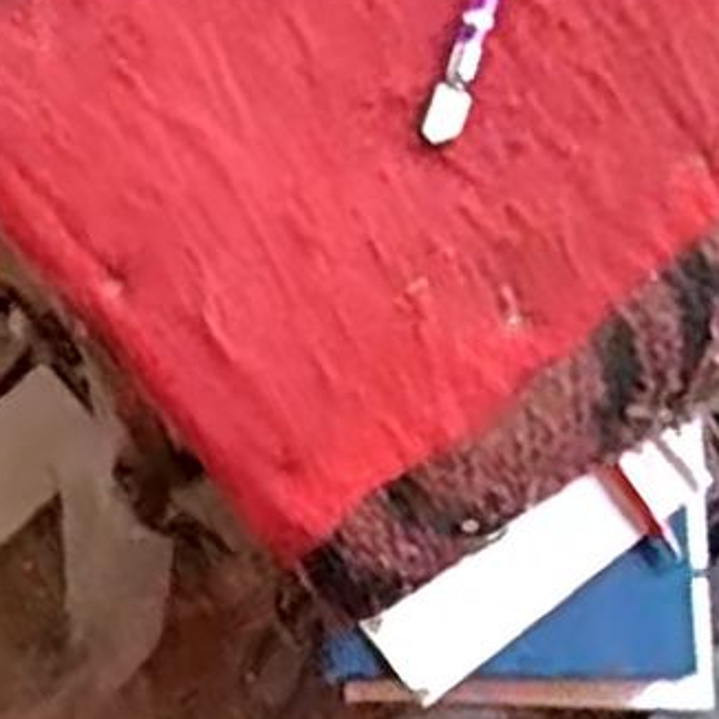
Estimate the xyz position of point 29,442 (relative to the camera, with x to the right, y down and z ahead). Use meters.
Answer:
(-0.298, 0.075, 1.447)

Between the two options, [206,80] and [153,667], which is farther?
[153,667]

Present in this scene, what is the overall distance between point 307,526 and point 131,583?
844 millimetres

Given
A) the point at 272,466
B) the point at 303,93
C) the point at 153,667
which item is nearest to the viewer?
the point at 272,466

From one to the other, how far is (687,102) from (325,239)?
16.4cm

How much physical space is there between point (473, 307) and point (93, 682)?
0.871 meters

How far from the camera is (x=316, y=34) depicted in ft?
2.335

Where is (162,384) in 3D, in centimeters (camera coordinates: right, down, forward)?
(-8.0, 1.0, 65.4)

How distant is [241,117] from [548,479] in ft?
0.677

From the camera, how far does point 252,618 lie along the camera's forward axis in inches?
56.31

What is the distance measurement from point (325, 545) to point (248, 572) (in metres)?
0.823

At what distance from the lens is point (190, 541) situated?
1433mm

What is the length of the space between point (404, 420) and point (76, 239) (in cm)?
15.6

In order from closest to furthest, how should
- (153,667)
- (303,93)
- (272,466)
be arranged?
1. (272,466)
2. (303,93)
3. (153,667)

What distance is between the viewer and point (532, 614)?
3.711 feet

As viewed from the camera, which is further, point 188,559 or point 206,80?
point 188,559

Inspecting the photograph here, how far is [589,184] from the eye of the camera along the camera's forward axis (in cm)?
67.6

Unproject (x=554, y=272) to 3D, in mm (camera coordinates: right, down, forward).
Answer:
(78, -35, 662)

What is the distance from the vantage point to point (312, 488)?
24.65 inches

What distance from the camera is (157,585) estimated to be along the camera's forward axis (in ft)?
4.697

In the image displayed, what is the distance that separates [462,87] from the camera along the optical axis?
68.1 centimetres

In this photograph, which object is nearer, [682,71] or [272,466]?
[272,466]

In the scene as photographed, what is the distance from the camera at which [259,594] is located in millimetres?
1430
